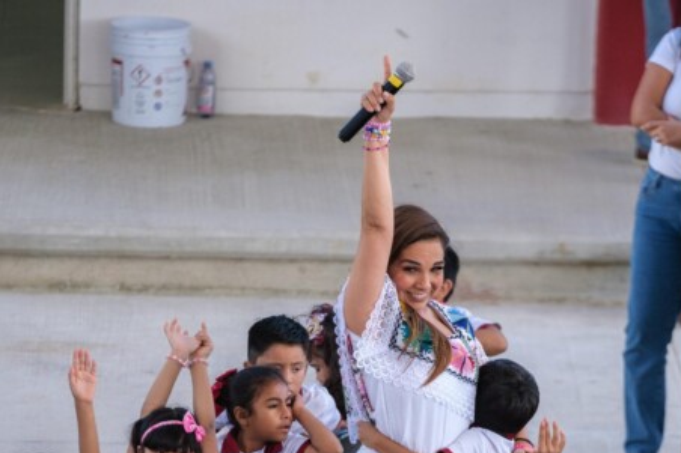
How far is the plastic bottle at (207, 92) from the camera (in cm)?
1973.4
